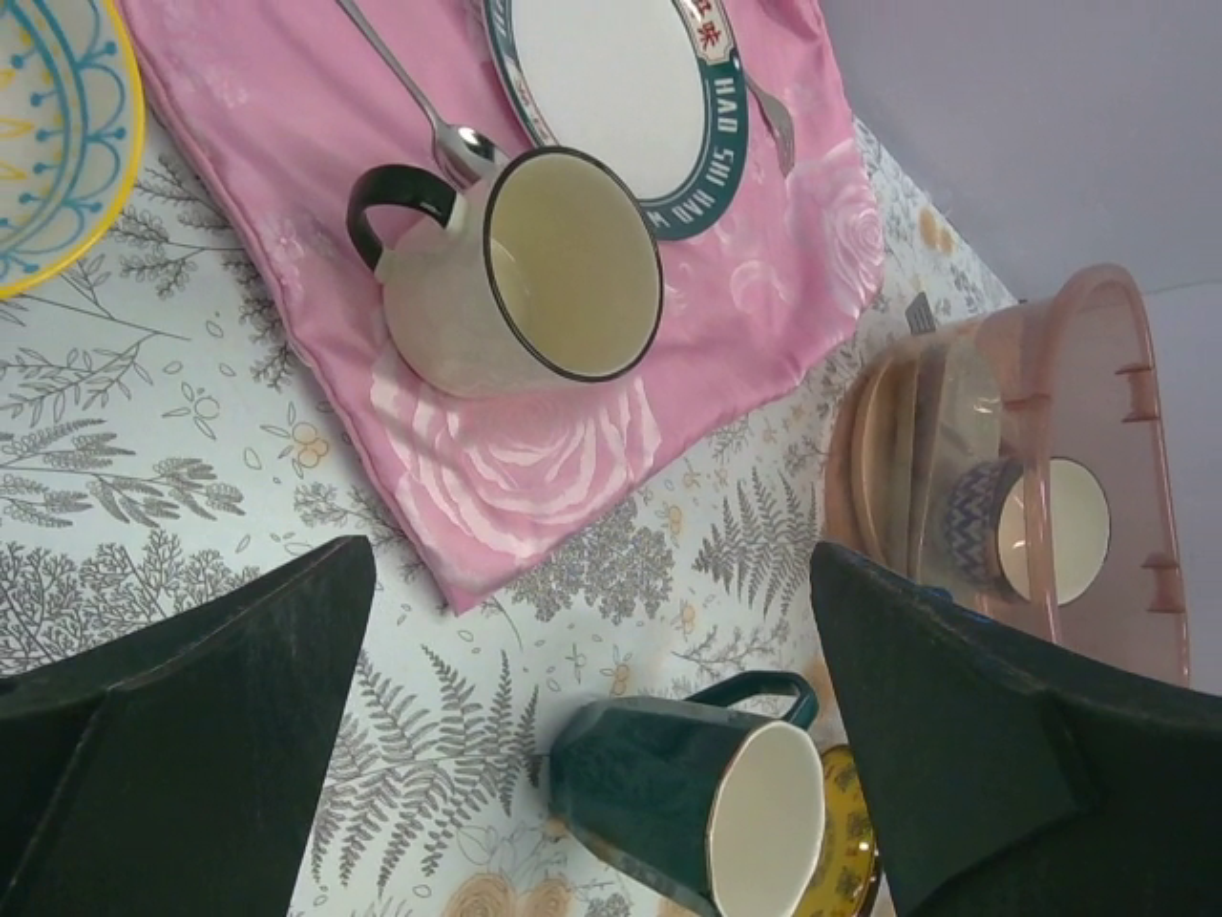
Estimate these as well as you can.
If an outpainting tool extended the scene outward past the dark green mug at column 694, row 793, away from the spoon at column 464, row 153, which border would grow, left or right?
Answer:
right
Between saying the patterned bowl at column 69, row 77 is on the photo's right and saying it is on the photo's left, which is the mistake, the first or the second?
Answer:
the first
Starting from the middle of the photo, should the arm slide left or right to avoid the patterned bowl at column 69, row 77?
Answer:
right
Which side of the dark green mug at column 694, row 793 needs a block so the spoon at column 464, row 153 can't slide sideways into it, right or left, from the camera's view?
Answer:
left
